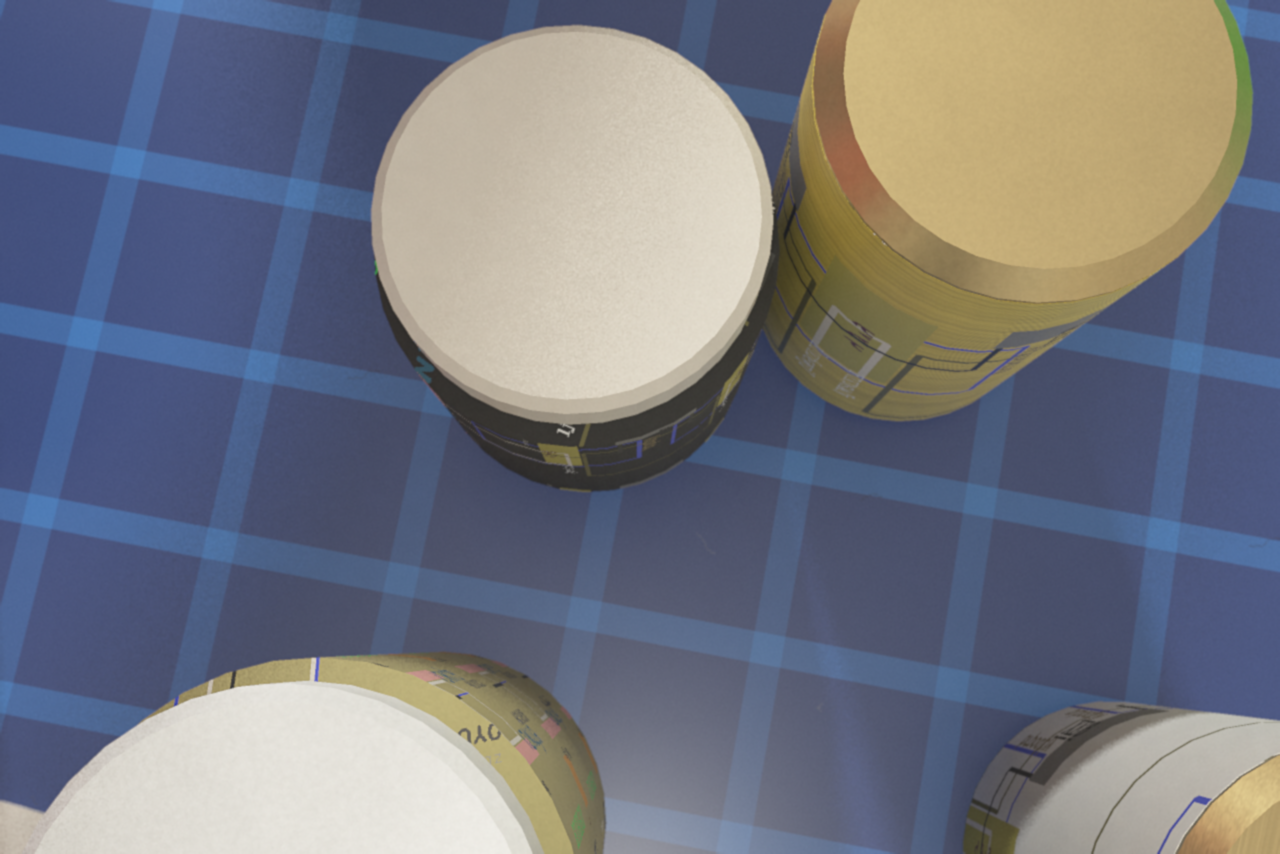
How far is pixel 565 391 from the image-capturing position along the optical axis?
225mm

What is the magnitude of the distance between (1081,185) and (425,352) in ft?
0.339

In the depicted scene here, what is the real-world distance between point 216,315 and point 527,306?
13.0 centimetres

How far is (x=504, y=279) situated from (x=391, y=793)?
3.57 inches

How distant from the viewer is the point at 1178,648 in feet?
1.046

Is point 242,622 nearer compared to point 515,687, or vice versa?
point 515,687

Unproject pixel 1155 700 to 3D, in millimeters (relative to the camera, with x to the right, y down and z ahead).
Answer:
(114, 61, 317)

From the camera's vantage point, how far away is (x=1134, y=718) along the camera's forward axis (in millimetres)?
269

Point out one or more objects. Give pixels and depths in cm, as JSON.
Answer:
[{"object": "can", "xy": [991, 184], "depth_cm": 20.8}]

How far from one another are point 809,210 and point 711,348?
30 millimetres

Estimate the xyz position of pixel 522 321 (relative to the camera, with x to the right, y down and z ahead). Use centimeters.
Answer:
(-1.9, -1.7, 22.7)

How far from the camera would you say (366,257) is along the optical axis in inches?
13.07

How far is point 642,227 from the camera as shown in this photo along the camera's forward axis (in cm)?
22.9

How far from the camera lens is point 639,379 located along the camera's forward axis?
0.226 m

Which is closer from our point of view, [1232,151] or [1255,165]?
[1232,151]

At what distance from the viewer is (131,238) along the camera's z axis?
1.091 ft

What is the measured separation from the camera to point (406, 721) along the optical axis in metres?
0.169

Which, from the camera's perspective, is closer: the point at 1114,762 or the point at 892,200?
the point at 892,200
